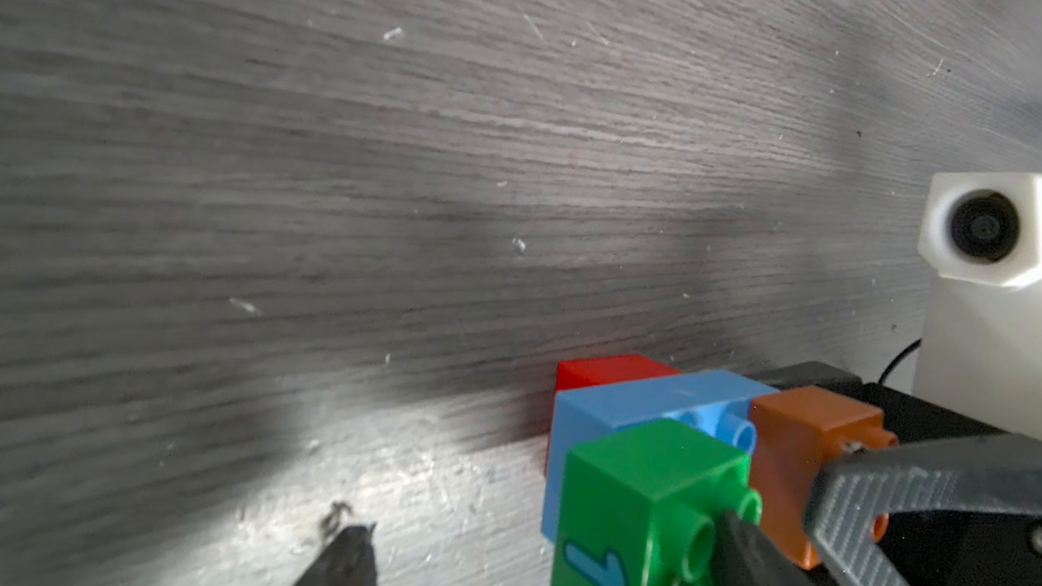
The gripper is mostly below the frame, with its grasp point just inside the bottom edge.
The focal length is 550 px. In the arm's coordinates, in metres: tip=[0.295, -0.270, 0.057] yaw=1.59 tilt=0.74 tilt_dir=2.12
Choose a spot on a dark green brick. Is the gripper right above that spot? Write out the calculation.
Dark green brick: pixel (638, 539)
Going straight down, the gripper lands at: (538, 557)
Gap right in the image: about 0.003 m
Gap up in the image: about 0.012 m
Image right, in the arm's axes = (cos(yaw), sin(yaw)) = (cos(1.59), sin(1.59)) = (-0.019, 1.000)
Image up, in the arm's axes = (-sin(yaw), cos(yaw)) = (-1.000, -0.019)
Move = gap right * image right + gap up * image up = 0.003 * (-0.019, 1.000) + 0.012 * (-1.000, -0.019) = (-0.012, 0.003) m
New position = tip + move = (0.295, -0.270) + (-0.012, 0.003) = (0.283, -0.267) m
Distance to move = sqrt((-0.012)^2 + 0.003^2) = 0.012 m
Lined up (within 0.02 m)? 0.012 < 0.02, so yes
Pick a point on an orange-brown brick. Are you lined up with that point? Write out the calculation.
Orange-brown brick: pixel (801, 453)
Going straight down, the gripper lands at: (538, 557)
Gap right in the image: about 0.063 m
Gap up in the image: about 0.003 m
Image right, in the arm's axes = (cos(yaw), sin(yaw)) = (cos(1.59), sin(1.59)) = (-0.019, 1.000)
Image up, in the arm's axes = (-sin(yaw), cos(yaw)) = (-1.000, -0.019)
Move = gap right * image right + gap up * image up = 0.063 * (-0.019, 1.000) + 0.003 * (-1.000, -0.019) = (-0.004, 0.063) m
New position = tip + move = (0.295, -0.270) + (-0.004, 0.063) = (0.291, -0.207) m
Distance to move = sqrt((-0.004)^2 + 0.063^2) = 0.063 m
Lined up (within 0.02 m)? 0.063 >= 0.02, so no
